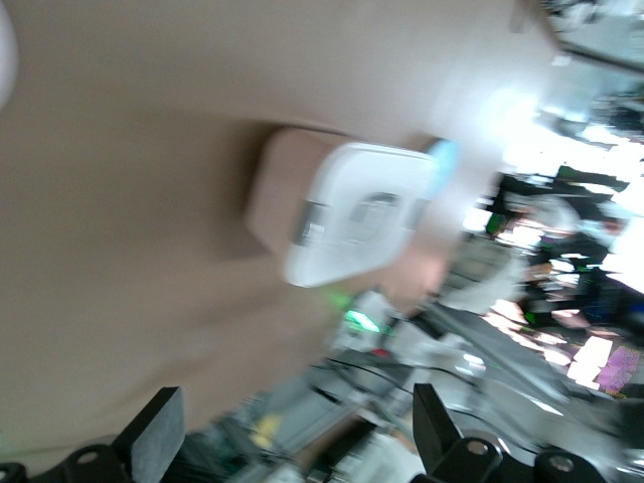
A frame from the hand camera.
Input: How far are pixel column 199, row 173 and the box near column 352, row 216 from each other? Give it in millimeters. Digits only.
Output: 236
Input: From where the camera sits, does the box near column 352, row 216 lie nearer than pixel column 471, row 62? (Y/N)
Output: Y
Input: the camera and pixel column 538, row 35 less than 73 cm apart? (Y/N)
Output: N
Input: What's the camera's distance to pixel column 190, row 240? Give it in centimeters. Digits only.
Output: 60.6
